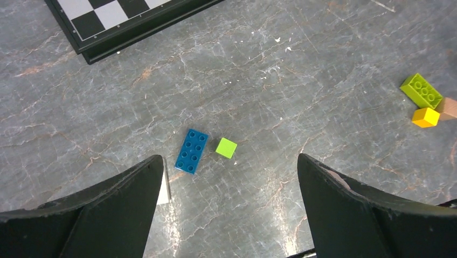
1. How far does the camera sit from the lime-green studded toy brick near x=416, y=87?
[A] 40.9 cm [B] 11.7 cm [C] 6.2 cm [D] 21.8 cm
A
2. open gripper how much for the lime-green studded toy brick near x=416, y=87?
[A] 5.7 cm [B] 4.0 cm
B
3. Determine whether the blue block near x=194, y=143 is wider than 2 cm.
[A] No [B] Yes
B
